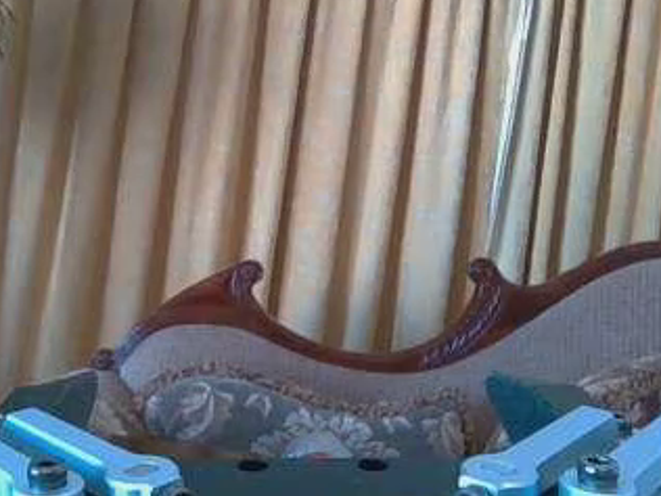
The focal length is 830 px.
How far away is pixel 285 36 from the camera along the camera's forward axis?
8.133 feet

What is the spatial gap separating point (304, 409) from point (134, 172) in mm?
1069

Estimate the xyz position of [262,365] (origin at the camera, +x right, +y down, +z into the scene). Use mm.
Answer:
(-159, 265, 1898)

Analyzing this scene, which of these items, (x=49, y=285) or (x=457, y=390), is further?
(x=49, y=285)

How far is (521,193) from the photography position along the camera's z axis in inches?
100.74

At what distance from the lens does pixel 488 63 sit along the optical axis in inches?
99.54

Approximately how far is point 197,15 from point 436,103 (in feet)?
2.540

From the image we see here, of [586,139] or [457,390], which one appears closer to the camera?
[457,390]

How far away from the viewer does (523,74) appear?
8.331 ft

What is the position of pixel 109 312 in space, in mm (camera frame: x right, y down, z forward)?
(-685, 199, 2517)

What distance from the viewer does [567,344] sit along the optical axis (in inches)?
78.55

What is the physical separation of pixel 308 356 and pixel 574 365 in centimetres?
60.8

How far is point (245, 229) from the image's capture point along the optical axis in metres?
2.520

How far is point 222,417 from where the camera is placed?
1690mm

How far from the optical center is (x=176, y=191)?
2511mm

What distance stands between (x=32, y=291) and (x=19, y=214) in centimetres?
24.4

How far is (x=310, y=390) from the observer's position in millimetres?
1821

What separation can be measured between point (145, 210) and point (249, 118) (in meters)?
0.428

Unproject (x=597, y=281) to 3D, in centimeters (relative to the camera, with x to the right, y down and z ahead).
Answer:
(63.4, 7.7, 205.7)

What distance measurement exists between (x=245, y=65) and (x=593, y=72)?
1.067 meters

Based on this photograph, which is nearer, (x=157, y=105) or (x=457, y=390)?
(x=457, y=390)
